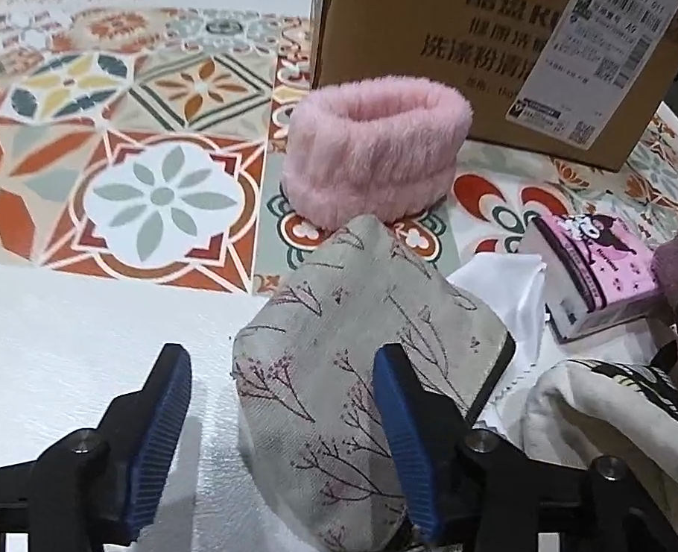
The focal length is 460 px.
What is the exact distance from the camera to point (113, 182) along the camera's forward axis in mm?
190

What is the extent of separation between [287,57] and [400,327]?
0.226 metres

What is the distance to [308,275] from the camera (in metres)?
0.136

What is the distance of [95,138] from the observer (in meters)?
0.207

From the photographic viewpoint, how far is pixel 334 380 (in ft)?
0.414

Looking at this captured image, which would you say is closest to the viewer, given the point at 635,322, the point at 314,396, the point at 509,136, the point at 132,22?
the point at 314,396

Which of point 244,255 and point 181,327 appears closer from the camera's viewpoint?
point 181,327

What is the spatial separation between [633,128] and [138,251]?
30.5 centimetres

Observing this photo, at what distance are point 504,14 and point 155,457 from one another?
236mm

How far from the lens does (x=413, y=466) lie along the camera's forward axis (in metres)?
0.087

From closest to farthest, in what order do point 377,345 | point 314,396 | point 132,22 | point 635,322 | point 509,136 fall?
1. point 314,396
2. point 377,345
3. point 635,322
4. point 509,136
5. point 132,22

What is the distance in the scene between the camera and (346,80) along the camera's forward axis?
0.751 ft

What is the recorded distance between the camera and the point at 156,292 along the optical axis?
161 mm

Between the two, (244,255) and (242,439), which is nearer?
(242,439)

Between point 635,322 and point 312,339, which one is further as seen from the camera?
point 635,322

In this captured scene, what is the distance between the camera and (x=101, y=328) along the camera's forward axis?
0.147 metres

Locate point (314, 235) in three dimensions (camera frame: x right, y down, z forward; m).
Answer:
(-0.011, -0.017, 0.193)

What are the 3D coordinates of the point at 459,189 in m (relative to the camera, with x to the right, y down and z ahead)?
(0.064, -0.044, 0.232)

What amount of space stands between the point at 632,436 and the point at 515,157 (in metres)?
0.196

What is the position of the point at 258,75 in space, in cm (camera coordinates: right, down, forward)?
(-4.9, -12.6, 26.7)

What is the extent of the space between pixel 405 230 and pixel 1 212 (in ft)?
0.612

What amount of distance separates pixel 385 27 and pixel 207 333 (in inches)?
6.56

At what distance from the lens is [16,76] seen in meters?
0.232
